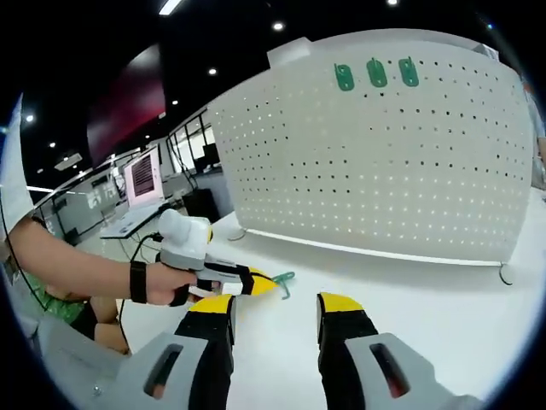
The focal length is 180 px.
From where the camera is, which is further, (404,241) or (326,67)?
(404,241)

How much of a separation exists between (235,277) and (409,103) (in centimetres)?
35.7

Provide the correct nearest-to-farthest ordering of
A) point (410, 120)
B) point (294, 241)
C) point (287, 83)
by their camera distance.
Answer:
point (410, 120) < point (287, 83) < point (294, 241)

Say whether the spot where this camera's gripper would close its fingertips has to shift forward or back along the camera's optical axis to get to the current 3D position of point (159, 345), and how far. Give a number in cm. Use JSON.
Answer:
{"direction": "back", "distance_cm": 8.5}

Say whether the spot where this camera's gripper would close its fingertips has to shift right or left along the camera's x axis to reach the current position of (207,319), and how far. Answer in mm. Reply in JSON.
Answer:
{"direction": "left", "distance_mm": 44}

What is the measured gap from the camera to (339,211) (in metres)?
0.32

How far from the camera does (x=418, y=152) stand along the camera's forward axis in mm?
191

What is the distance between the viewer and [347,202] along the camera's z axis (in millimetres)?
301

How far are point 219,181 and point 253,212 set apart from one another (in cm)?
197.4

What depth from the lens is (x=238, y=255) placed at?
1.355ft

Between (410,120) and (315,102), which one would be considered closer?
(410,120)

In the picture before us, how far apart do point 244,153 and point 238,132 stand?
0.165 feet

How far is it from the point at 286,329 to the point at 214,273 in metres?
0.13

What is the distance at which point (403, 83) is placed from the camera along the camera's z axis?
15.6 centimetres

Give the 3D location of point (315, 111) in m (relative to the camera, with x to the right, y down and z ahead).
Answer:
(0.065, -0.164, 0.260)

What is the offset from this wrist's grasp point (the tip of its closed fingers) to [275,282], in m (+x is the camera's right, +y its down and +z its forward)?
(-0.013, 0.066, 0.164)

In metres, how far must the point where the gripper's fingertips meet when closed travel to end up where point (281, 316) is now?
0.15

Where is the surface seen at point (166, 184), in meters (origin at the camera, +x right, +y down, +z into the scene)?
(-2.869, -0.694, 4.094)

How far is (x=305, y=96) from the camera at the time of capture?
255 millimetres

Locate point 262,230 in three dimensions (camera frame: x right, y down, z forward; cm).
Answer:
(-3.6, 4.9, 47.1)

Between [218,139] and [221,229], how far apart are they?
284 mm

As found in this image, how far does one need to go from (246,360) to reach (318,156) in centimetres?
33.2

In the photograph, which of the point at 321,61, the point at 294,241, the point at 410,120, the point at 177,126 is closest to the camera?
the point at 410,120

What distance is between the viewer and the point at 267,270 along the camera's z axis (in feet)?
1.13

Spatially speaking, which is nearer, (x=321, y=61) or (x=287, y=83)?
(x=321, y=61)

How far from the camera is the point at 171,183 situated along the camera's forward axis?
4177mm

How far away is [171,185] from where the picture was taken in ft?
13.69
